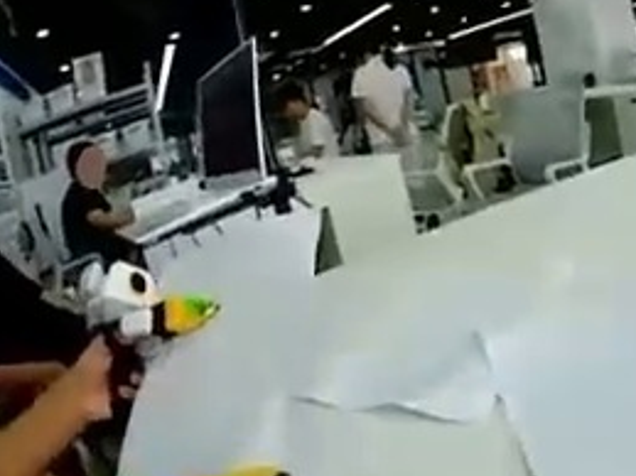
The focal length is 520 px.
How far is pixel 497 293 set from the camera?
50.9cm

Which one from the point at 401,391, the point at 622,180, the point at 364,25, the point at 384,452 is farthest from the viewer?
the point at 364,25

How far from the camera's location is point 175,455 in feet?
1.314

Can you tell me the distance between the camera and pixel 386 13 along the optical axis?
5.370 metres

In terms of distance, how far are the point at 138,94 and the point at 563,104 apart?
390.2 cm

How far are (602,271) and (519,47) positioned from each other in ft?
19.026

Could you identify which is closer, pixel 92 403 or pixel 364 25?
pixel 92 403

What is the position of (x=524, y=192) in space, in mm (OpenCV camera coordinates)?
(1015, -232, 2412)

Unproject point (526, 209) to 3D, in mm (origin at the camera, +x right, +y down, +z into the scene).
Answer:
(336, -47, 787)

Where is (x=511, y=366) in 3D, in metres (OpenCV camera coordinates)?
(0.143, 0.099, 0.363)

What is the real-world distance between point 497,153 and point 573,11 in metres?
4.534

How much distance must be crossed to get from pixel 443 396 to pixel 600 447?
13.2 cm

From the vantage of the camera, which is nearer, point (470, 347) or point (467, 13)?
point (470, 347)

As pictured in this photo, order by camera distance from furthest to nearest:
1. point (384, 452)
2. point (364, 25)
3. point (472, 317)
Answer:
point (364, 25)
point (472, 317)
point (384, 452)

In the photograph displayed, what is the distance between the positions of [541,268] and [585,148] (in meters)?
1.935

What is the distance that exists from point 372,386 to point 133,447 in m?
0.235

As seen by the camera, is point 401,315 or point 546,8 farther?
point 546,8

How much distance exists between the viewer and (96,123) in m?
4.707

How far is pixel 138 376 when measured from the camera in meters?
0.503

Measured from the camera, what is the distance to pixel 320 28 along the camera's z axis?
5454mm

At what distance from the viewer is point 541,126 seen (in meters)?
2.366

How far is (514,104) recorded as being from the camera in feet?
8.441

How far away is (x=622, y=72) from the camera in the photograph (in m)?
5.690
